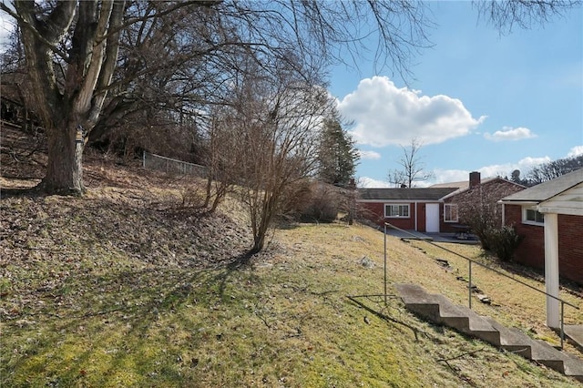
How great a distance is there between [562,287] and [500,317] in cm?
596

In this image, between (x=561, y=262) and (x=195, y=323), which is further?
(x=561, y=262)

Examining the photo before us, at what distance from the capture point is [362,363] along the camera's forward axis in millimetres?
3557

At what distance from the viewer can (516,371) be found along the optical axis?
4.30 meters

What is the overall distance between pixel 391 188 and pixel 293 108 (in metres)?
24.0

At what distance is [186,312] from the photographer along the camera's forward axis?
3.98m

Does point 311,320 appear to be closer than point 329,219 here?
Yes

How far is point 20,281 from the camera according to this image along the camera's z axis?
3986 mm

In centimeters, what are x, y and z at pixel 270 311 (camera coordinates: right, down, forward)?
(-28, 153, 440)

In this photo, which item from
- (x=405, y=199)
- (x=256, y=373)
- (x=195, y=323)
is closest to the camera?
(x=256, y=373)

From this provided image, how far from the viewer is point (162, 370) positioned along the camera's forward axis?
2.93m

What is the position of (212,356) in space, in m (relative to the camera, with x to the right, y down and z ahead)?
(-0.75, 1.55, 3.25)

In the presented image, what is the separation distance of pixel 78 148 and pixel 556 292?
10.5 metres

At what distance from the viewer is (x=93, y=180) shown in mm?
9203

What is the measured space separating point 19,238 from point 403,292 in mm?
6079

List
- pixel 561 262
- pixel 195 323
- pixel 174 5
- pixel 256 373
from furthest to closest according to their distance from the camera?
pixel 561 262, pixel 174 5, pixel 195 323, pixel 256 373

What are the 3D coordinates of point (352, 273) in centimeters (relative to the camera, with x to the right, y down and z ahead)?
(124, 161, 688)

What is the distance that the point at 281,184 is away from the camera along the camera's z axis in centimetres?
713

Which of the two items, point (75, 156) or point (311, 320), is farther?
point (75, 156)

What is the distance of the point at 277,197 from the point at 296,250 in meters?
1.80

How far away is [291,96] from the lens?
7.75 meters

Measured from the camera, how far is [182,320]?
12.5 ft

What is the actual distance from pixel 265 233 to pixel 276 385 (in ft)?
16.2
